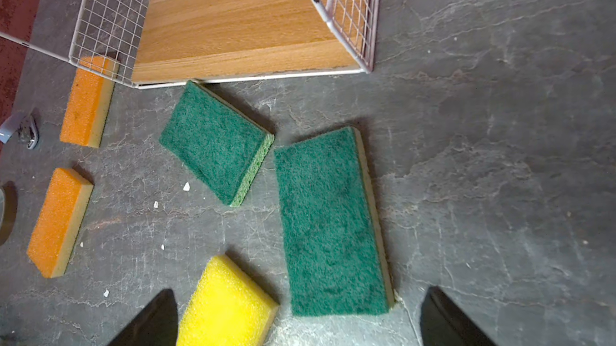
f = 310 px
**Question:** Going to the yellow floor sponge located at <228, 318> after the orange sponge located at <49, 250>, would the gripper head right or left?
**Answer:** right

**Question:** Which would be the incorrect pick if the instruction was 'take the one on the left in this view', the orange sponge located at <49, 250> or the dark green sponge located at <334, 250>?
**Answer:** the dark green sponge

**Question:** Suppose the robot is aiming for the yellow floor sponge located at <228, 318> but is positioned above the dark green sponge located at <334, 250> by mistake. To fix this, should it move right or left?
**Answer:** left

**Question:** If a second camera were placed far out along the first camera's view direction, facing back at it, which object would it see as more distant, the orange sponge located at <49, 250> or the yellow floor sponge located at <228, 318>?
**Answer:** the yellow floor sponge

